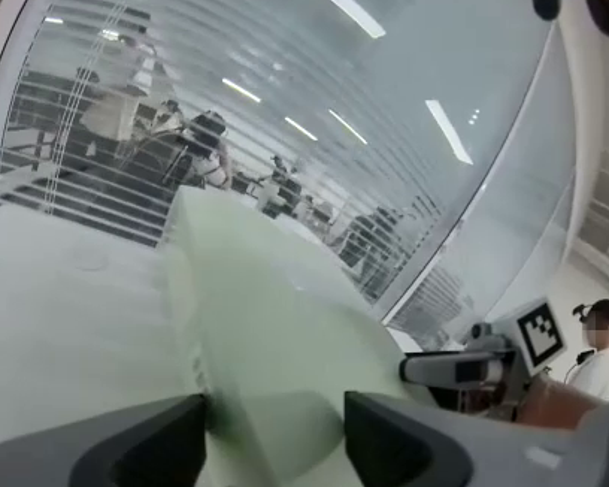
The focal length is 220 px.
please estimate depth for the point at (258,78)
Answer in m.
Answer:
0.330
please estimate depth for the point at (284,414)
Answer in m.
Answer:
0.072
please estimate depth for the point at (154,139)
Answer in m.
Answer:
0.297
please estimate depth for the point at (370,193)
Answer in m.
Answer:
0.513
